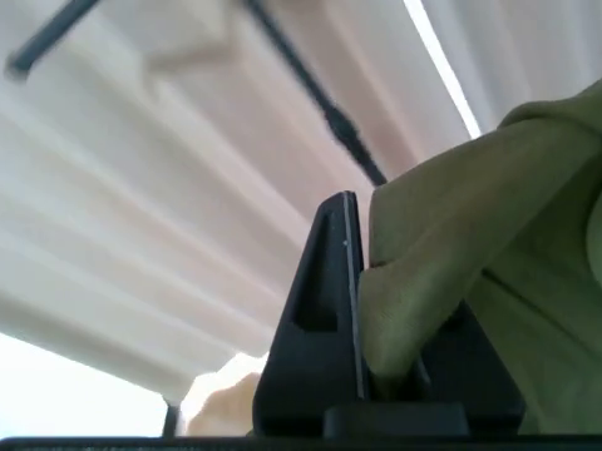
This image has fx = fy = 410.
Between the surface at (142, 420) and the surface at (216, 257), how far is it?

789 mm

The surface at (190, 84) or the surface at (142, 420), farther from camera?

the surface at (142, 420)

What's the depth of the surface at (400, 118) in this frame?

757 mm

I want the depth gap: how far behind the surface at (419, 145) is the surface at (222, 213)?

135 mm

How far is the surface at (198, 266) located from the surface at (400, 118)?

607 mm

What is the depth value of the surface at (216, 257)?

1020 mm

Would you say the surface at (198, 266) lies more than 500 mm from where the camera is? True or false?

true

